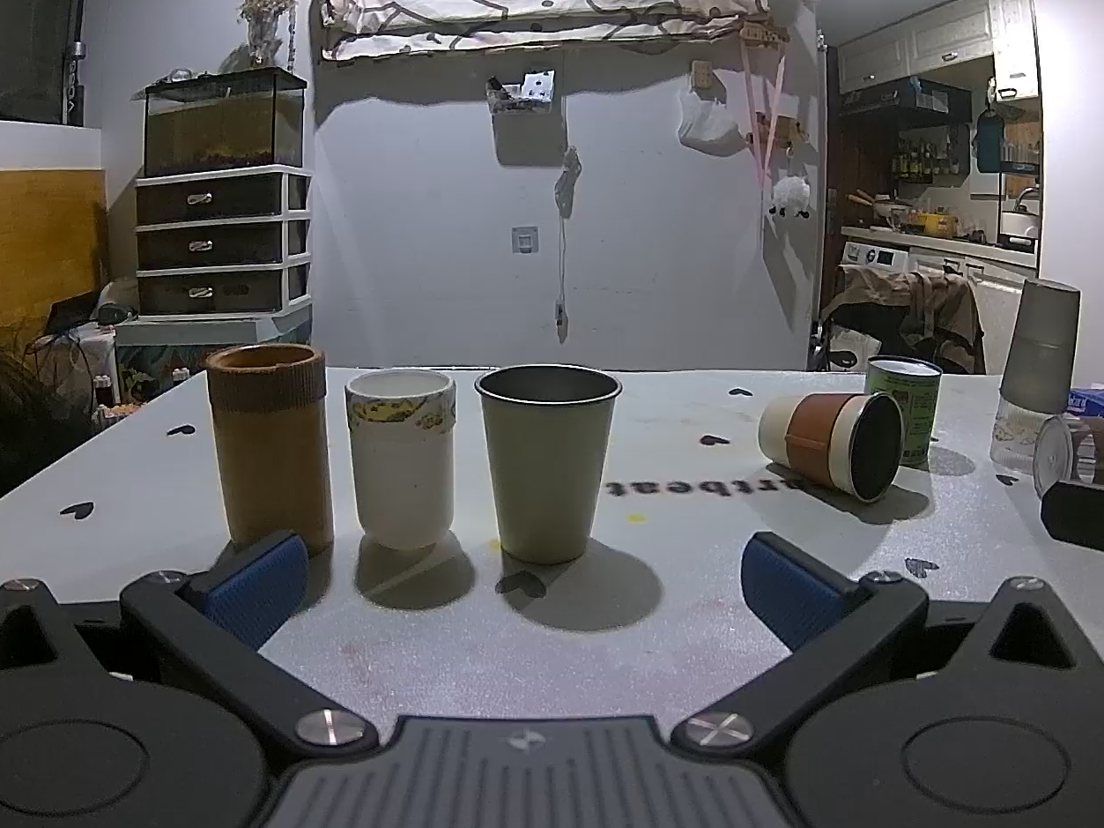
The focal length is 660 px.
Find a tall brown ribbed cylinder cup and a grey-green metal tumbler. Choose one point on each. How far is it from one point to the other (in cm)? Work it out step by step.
Tall brown ribbed cylinder cup: pixel (269, 442), depth ≈ 34.8 cm
Grey-green metal tumbler: pixel (546, 459), depth ≈ 35.6 cm
Offset across the image ≈ 15.5 cm
Depth offset = 35.6 - 34.8 = 0.8 cm
Total distance = sqrt(offset across the image^2 + depth offset^2) = sqrt(15.5^2 + 0.8^2) = 15.5 cm
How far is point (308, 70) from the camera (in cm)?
125.0
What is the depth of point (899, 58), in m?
2.46
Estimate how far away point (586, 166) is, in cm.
130.9
